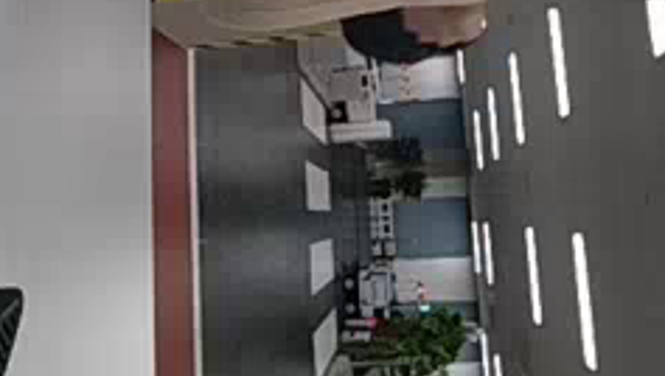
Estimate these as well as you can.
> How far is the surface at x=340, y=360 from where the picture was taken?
8.504 m
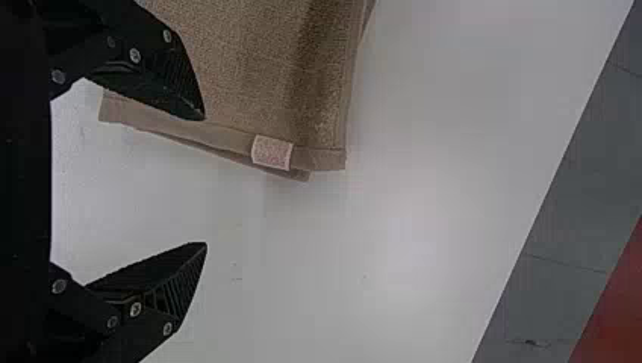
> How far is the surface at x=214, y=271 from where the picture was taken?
0.271 m
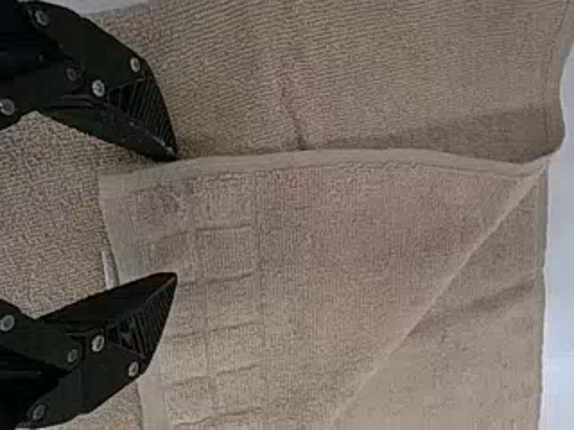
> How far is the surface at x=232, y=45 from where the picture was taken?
0.197 m
